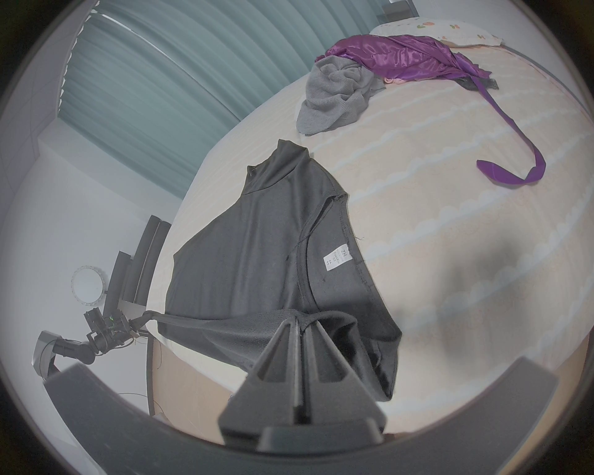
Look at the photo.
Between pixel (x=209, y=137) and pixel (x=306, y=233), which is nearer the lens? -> Pixel (x=306, y=233)
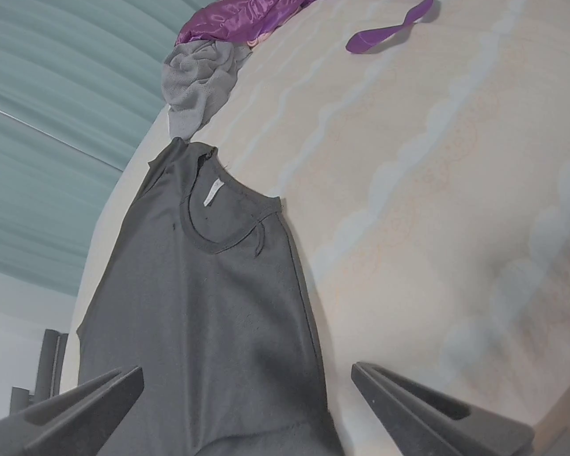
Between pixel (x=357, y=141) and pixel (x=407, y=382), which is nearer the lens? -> Pixel (x=407, y=382)
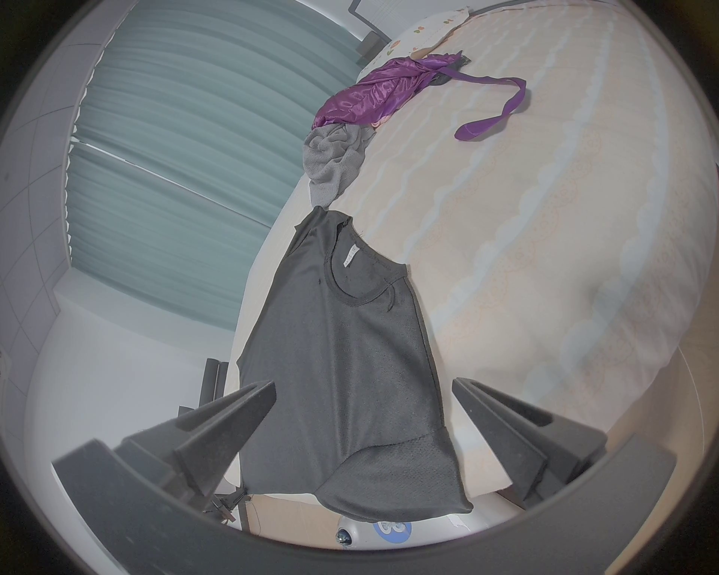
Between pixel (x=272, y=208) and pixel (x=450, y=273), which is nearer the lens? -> Pixel (x=450, y=273)
